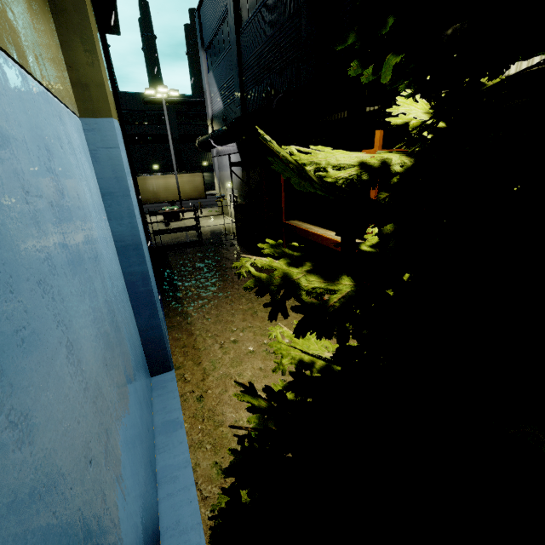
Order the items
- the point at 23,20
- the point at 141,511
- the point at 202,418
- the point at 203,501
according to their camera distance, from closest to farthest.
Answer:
1. the point at 23,20
2. the point at 141,511
3. the point at 203,501
4. the point at 202,418

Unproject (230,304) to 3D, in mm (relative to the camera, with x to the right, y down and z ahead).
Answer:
(-1407, 1066, 9094)

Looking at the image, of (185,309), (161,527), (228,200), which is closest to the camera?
(161,527)

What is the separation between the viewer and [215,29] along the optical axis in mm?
18094

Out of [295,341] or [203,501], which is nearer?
[295,341]

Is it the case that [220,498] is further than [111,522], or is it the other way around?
[220,498]

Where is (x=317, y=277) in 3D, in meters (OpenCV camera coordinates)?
(0.30, 0.03, 1.81)

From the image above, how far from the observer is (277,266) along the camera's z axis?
6.16ft

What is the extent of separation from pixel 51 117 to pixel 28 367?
2.51m

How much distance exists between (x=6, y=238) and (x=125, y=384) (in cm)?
254

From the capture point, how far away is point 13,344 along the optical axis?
120 centimetres

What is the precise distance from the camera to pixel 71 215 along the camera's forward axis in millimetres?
2541

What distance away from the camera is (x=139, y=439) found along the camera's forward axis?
11.2ft

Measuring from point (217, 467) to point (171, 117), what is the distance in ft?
165

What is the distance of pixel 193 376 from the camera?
6.04 m

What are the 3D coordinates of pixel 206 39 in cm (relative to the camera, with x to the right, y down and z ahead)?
(-487, -1719, 2011)

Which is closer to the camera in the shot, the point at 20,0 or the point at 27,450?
the point at 27,450

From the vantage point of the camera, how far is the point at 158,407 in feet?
17.2

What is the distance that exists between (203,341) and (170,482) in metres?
3.51

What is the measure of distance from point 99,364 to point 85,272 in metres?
0.87

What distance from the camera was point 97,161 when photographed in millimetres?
4406

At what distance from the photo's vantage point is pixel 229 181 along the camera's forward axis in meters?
21.9

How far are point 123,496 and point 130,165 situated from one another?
13911 mm
